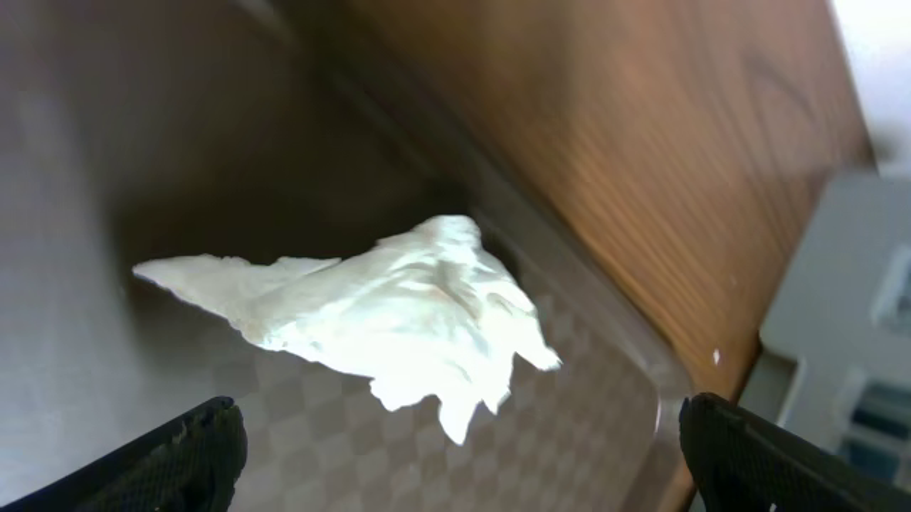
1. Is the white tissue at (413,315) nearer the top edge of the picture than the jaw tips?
yes
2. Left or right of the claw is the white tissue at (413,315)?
left
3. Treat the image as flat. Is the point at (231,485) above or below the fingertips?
below
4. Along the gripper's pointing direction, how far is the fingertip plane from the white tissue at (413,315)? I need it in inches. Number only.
1.8
